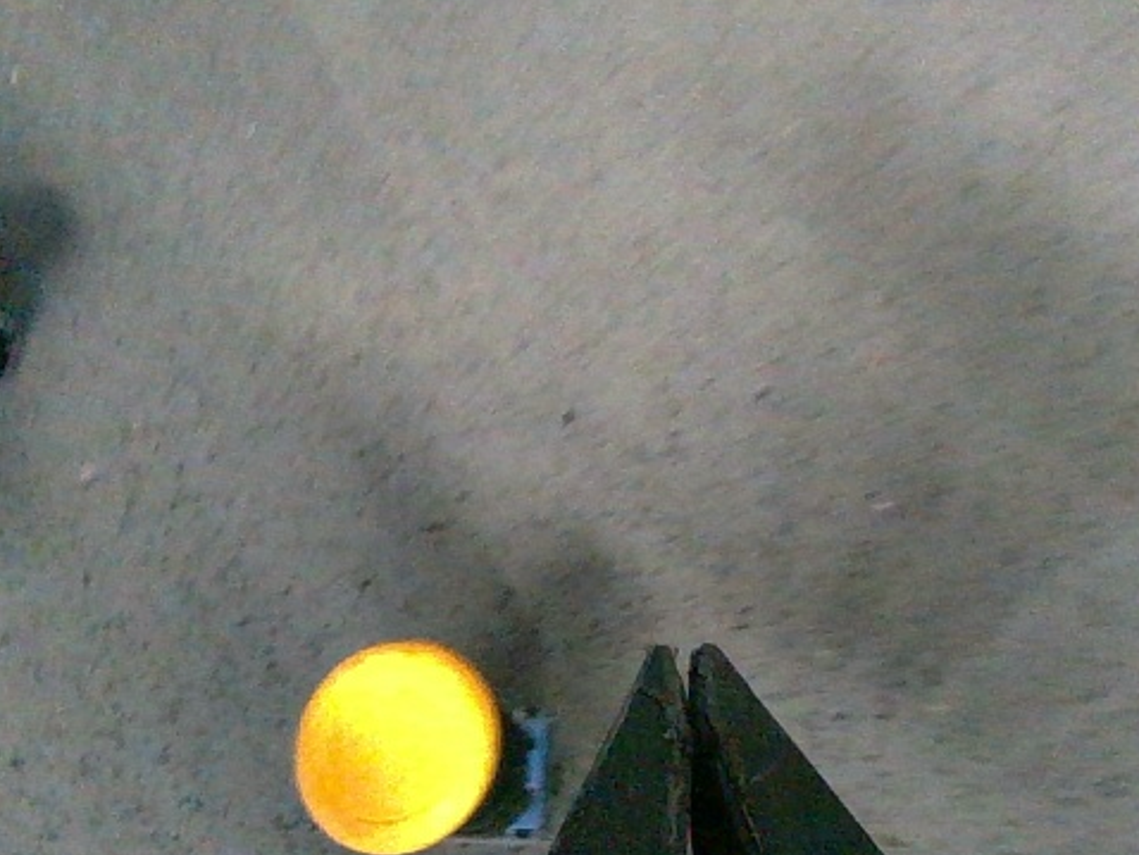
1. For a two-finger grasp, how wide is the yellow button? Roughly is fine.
4 cm
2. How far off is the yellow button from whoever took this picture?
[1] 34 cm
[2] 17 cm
2
